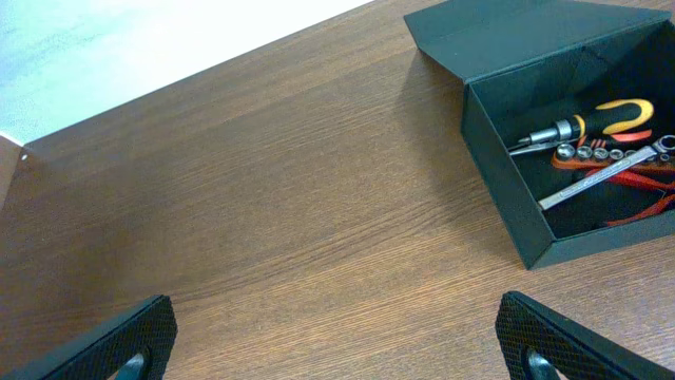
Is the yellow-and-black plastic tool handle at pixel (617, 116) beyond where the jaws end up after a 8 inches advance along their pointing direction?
yes
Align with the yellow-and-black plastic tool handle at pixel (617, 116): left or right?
right
